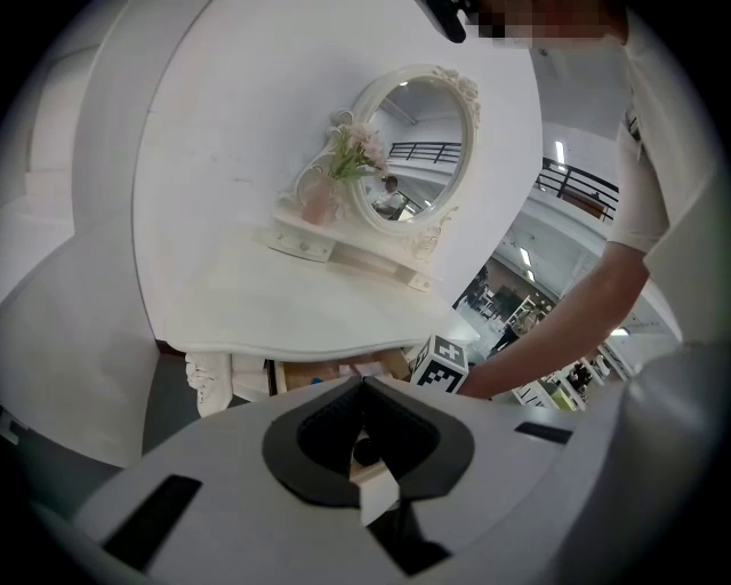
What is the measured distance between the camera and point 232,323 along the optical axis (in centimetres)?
20.7

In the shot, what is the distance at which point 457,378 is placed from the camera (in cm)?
21.4

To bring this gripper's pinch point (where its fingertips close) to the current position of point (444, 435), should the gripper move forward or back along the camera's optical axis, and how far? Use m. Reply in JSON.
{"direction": "back", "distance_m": 0.065}

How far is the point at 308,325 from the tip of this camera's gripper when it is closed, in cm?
20.1

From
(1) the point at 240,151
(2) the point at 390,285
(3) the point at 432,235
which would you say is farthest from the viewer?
(3) the point at 432,235

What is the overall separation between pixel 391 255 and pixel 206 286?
0.537 metres

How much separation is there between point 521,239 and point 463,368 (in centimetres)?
513.5

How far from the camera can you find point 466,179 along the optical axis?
61.1cm

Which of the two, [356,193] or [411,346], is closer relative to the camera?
[411,346]

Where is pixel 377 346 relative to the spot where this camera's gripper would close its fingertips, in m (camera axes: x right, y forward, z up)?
(0.019, 0.220, -0.052)

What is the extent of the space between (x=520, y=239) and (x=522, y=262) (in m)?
1.195

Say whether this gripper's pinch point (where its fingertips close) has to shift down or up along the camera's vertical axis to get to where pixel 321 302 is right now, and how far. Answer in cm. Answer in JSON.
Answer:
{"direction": "up", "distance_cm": 3.5}

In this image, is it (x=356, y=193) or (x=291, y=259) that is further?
(x=356, y=193)

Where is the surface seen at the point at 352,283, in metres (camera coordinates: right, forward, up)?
(-0.032, 0.487, 0.026)

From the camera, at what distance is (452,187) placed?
2.063 ft

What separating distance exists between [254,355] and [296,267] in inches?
9.90

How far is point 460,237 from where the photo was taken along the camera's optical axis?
2.773ft

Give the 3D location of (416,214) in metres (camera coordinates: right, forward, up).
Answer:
(0.226, 0.687, 0.340)

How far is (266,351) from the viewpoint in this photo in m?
0.206

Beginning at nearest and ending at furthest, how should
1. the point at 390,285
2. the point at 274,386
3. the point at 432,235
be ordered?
1. the point at 274,386
2. the point at 390,285
3. the point at 432,235

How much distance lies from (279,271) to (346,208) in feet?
1.022

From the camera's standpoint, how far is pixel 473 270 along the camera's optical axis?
1179 mm

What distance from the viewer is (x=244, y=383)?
281mm

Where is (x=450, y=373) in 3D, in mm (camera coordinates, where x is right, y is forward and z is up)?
(123, 217, -113)

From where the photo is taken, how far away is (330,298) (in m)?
0.378

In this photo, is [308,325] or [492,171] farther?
[492,171]

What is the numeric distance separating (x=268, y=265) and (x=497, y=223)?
1.321 metres
